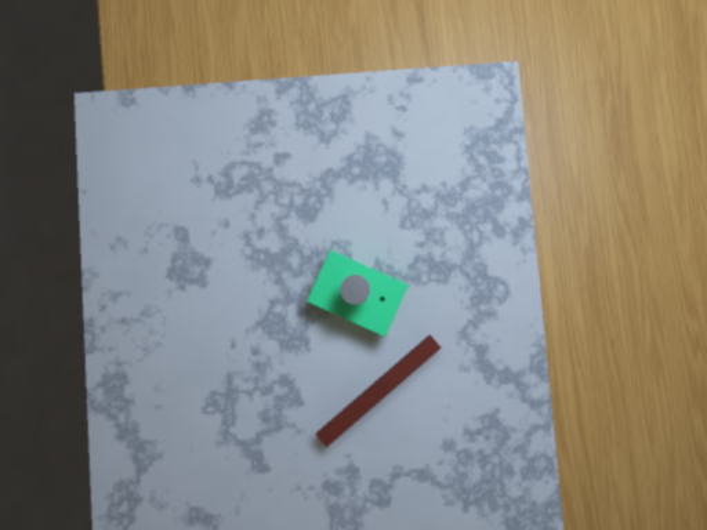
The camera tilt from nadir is 5°.
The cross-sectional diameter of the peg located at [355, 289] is 23 mm.
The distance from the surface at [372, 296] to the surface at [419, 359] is 65 mm.
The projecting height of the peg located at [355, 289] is 25 mm.
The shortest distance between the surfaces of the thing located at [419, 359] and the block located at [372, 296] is 23 mm.
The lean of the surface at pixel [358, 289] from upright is 90°.
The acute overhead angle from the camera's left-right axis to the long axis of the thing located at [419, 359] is 41°.
